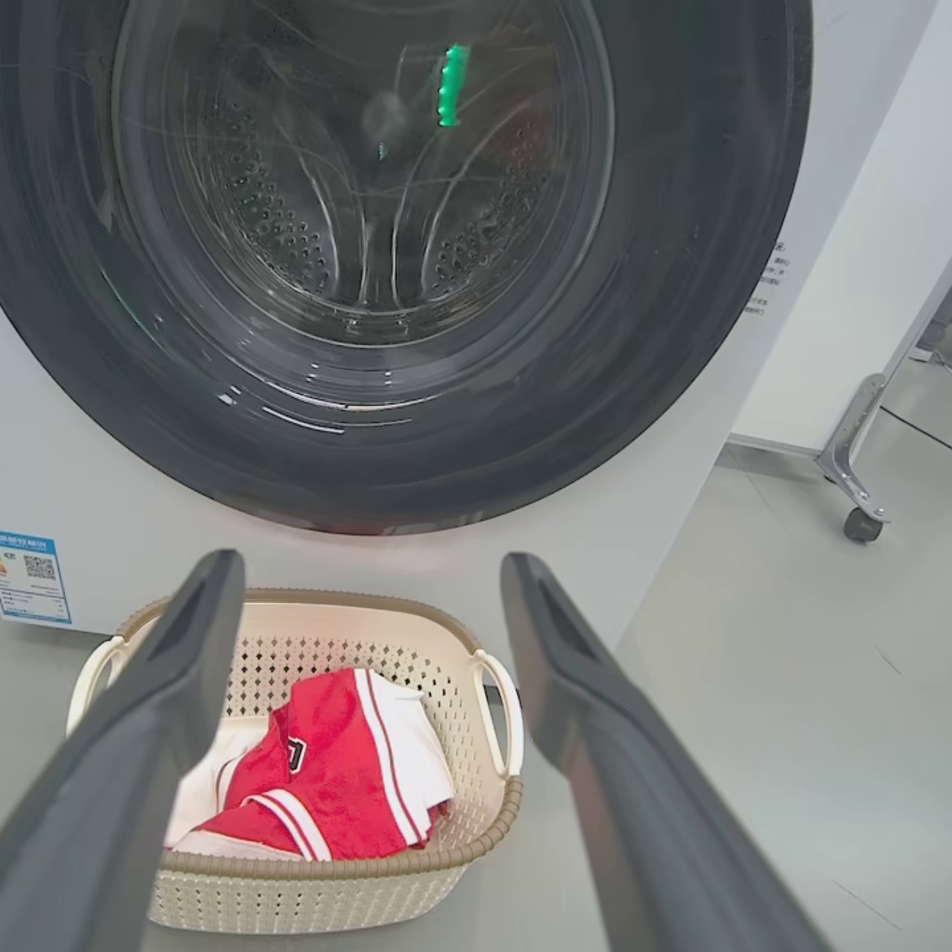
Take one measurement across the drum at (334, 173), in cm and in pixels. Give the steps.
Physical span: about 27.7 cm
Edge pixels: (135, 170), (587, 179)
Span in pixels = sqrt((587 - 135)^2 + (179 - 170)^2) = 452 px
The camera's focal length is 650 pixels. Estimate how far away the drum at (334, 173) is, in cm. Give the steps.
Depth = focal length * physical span / span in pixels = 650 * 27.7 / 452 = 39.8 cm
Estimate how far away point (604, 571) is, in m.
0.537
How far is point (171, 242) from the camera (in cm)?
41.8
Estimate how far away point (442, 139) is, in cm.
40.3
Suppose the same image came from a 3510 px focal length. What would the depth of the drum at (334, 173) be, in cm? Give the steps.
Depth = focal length * physical span / span in pixels = 3510 * 27.7 / 452 = 215.1 cm
